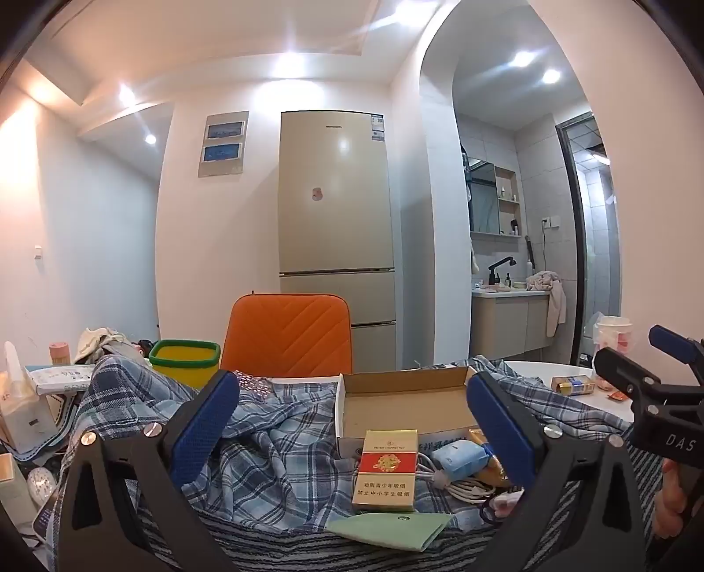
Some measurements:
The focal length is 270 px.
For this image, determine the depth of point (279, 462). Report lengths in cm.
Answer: Close to 25 centimetres.
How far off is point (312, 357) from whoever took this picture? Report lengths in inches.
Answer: 25 inches from the camera.
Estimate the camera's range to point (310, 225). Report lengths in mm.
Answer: About 1146 millimetres from the camera.
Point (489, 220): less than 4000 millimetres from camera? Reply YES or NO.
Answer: YES
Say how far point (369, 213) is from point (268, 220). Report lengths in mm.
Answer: It's about 719 millimetres.
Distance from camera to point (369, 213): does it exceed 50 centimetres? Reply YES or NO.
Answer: YES
